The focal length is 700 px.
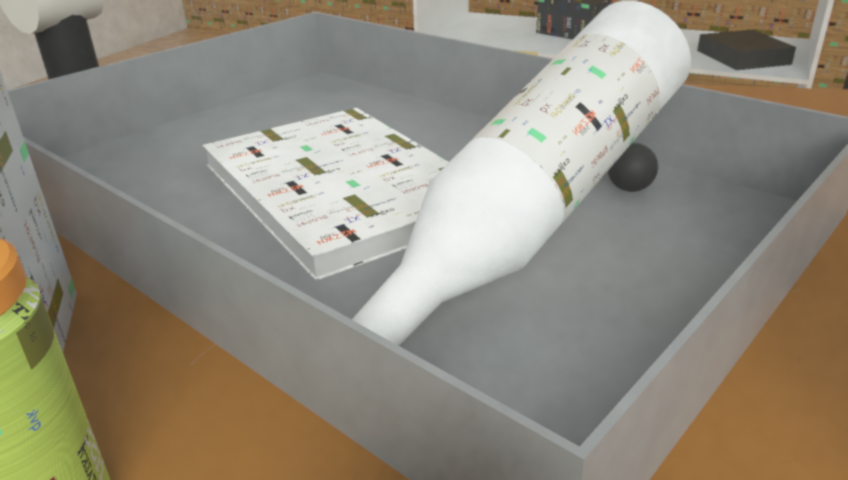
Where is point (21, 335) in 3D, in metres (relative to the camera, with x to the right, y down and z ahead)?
(-0.146, 0.035, 0.254)

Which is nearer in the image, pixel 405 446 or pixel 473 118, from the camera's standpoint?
pixel 405 446

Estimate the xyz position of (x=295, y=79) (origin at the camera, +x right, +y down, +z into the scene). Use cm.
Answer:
(-15.6, -19.4, 85.0)

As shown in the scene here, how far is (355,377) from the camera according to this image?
32.7 cm

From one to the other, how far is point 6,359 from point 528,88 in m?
0.318

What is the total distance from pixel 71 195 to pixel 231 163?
13.9 centimetres

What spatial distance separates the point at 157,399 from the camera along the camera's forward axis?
38.4 centimetres

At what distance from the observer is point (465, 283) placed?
0.395 meters

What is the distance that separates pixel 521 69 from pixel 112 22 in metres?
3.605

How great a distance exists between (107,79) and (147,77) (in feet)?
0.135

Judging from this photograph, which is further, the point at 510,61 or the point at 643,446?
the point at 510,61

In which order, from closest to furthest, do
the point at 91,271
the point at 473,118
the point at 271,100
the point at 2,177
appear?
1. the point at 2,177
2. the point at 91,271
3. the point at 473,118
4. the point at 271,100

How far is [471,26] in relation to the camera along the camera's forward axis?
1.503 m

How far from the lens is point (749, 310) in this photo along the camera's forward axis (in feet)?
1.238

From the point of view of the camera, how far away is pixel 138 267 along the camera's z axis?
45.9 cm

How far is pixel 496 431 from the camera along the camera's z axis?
0.889 ft

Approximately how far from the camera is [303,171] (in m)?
0.578
